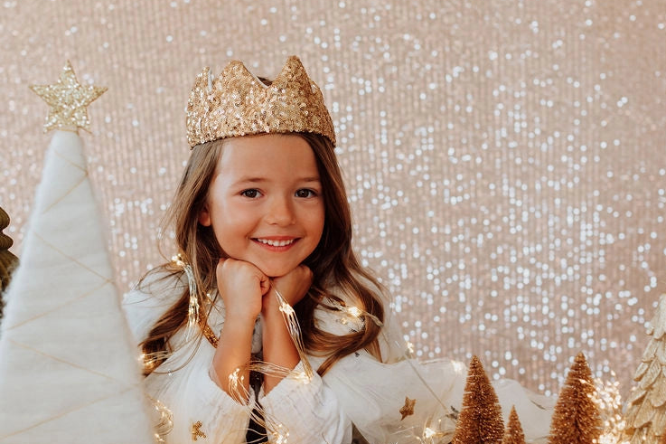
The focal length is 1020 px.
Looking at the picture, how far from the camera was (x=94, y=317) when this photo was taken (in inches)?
46.9

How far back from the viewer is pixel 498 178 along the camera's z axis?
2.35 metres

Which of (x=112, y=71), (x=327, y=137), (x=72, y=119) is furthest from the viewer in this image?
(x=112, y=71)

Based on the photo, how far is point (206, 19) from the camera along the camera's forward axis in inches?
90.7

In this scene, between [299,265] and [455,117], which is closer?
[299,265]

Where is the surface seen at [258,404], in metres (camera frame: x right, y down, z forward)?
(-0.11, 0.28, 1.56)

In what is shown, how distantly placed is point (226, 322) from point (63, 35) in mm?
1011

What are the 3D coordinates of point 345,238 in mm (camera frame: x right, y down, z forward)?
(21, 28, 1728)

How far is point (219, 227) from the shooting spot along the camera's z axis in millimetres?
1599

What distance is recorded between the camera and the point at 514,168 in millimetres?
2349

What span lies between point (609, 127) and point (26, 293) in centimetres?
157

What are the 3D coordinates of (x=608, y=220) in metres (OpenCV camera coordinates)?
(0.62, 0.00, 2.35)

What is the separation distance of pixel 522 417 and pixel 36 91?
1.02 meters

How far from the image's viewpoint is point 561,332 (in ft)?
7.68

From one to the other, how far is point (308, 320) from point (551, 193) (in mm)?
907

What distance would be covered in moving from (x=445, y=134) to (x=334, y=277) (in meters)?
0.73

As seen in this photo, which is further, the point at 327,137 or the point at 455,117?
the point at 455,117

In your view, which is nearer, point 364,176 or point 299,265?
point 299,265

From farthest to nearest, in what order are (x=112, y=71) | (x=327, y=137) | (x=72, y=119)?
1. (x=112, y=71)
2. (x=327, y=137)
3. (x=72, y=119)

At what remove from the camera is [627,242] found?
235 centimetres

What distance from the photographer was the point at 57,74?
2273 mm

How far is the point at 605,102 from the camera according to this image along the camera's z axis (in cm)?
236

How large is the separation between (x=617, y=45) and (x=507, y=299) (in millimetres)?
632
